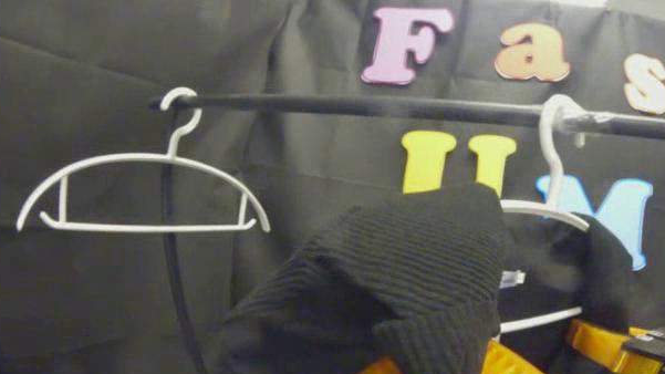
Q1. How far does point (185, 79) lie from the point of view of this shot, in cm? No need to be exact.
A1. 101

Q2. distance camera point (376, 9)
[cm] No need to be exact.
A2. 119

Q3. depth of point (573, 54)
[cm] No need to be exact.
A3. 88

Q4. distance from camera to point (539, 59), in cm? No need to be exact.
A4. 93

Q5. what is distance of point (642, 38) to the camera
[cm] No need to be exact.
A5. 77

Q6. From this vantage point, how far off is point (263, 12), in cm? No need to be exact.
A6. 127

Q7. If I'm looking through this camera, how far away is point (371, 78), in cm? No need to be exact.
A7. 116

